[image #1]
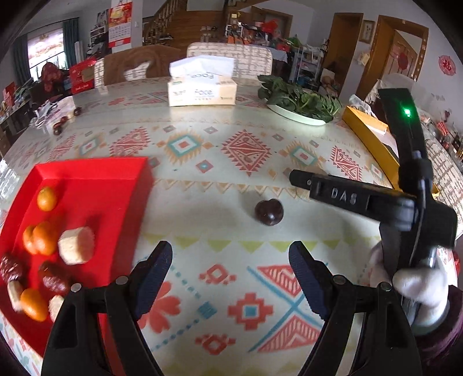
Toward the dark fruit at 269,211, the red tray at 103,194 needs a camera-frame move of 7 inches right, 1 inch down and 0 inches back.
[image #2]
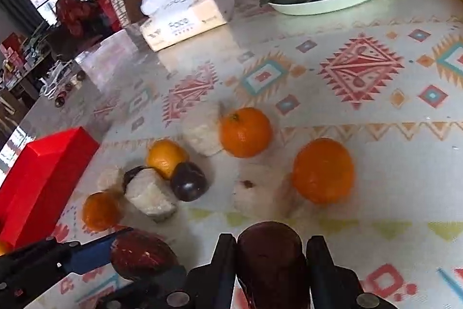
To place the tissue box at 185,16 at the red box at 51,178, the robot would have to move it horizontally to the left in the image.
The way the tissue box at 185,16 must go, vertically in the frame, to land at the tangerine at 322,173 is down.
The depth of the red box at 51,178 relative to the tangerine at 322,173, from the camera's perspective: farther.
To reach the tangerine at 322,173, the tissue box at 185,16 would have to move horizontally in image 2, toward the right.
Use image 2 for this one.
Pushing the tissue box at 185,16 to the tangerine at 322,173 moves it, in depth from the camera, closer
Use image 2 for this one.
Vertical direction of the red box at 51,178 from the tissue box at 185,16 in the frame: down
